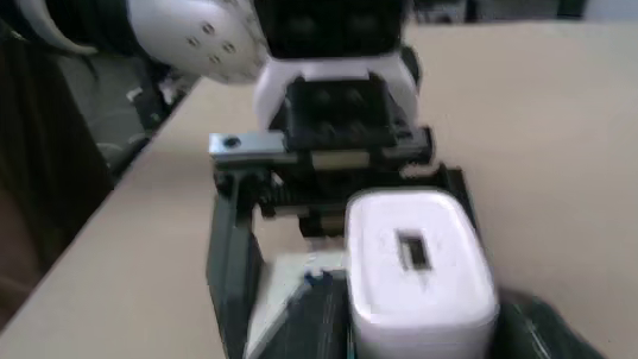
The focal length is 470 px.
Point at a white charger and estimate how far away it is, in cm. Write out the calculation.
Pixel: (421, 283)
Opposite edges: (353, 337), (492, 330)
Apparent size = √((492 − 353)² + (337 − 330)²) = 139 px
Physical size ≈ 2.3 cm
Distance = focal length × physical size / apparent size = 470 × 2.3 / 139 = 7.8 cm
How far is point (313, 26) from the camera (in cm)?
14.1
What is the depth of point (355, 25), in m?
0.14
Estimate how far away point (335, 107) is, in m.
0.16
